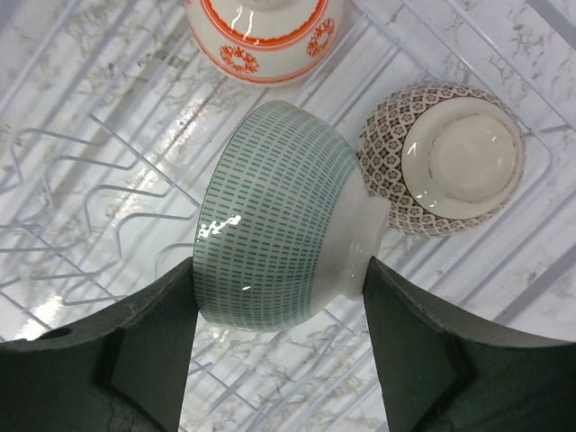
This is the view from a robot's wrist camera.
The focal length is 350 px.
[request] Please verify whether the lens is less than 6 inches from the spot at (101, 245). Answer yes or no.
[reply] no
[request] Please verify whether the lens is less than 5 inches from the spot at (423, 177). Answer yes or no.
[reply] no
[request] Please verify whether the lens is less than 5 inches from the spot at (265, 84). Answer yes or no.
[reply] no
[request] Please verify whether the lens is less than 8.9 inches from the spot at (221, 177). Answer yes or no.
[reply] yes
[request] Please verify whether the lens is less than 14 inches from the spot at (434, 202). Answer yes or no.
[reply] yes
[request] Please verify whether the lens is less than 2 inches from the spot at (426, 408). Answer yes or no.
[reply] no
